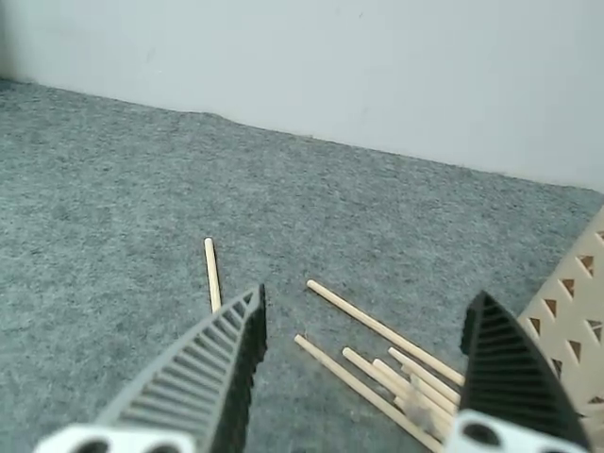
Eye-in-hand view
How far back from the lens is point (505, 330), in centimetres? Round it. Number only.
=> 10
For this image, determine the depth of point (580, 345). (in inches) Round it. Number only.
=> 8
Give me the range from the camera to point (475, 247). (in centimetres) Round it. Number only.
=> 36
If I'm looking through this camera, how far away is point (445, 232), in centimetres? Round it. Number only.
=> 37
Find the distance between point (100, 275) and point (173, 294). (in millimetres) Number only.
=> 47
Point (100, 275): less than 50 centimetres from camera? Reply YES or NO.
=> YES
